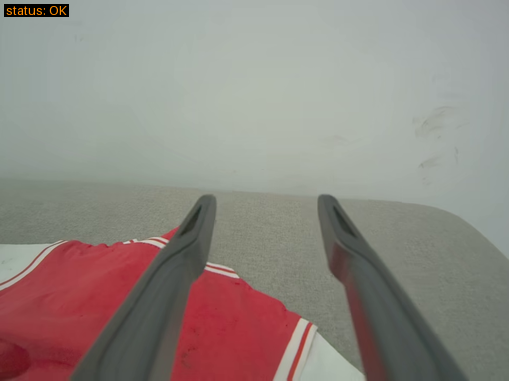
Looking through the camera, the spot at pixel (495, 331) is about 22 centimeters away.
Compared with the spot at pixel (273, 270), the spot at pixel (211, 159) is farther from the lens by 32 centimeters.
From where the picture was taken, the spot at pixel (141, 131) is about 59 centimeters away.
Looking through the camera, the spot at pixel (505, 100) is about 46 centimeters away.
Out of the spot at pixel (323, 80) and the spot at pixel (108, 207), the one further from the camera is the spot at pixel (323, 80).
